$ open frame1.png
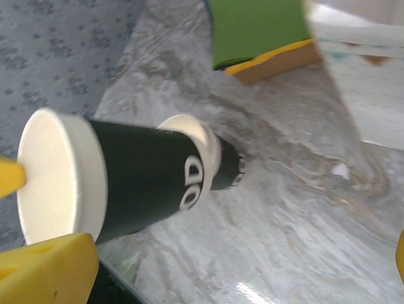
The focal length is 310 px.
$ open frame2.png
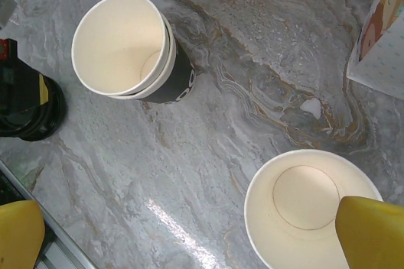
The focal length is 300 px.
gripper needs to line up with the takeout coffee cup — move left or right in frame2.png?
right
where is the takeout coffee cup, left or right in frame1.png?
left
